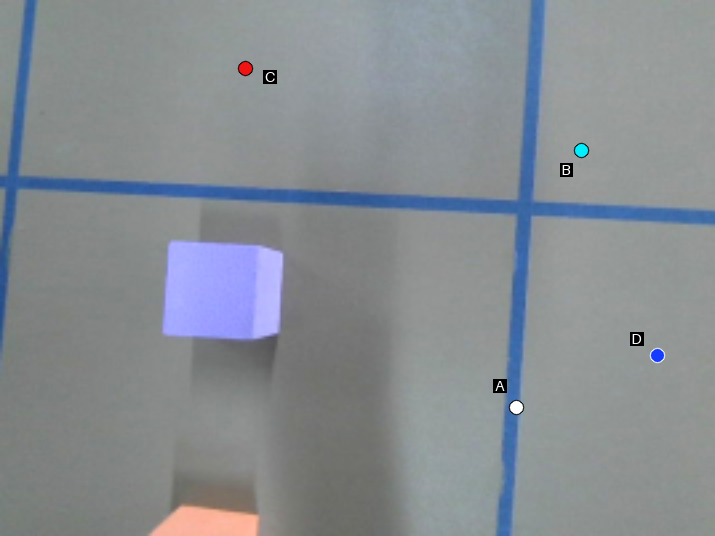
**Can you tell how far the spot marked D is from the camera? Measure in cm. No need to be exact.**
36

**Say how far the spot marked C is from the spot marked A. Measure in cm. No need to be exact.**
32

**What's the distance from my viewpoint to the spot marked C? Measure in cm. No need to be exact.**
40

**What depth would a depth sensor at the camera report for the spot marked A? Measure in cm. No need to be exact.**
37

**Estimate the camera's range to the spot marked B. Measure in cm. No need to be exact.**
37

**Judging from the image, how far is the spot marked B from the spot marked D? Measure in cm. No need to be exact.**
15

